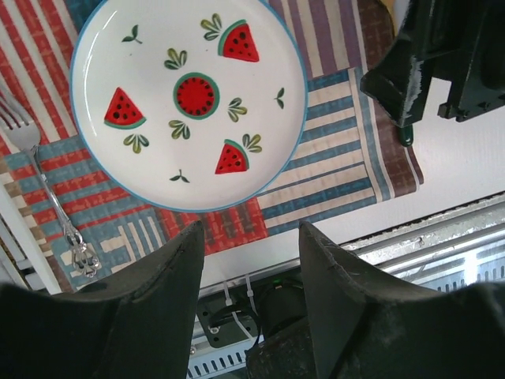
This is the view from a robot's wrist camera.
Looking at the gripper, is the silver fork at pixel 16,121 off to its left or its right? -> left
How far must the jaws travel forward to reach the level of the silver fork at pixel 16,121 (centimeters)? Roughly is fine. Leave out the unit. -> 14
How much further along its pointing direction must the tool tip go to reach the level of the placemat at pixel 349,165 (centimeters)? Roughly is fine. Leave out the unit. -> 15
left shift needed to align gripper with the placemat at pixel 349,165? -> No.
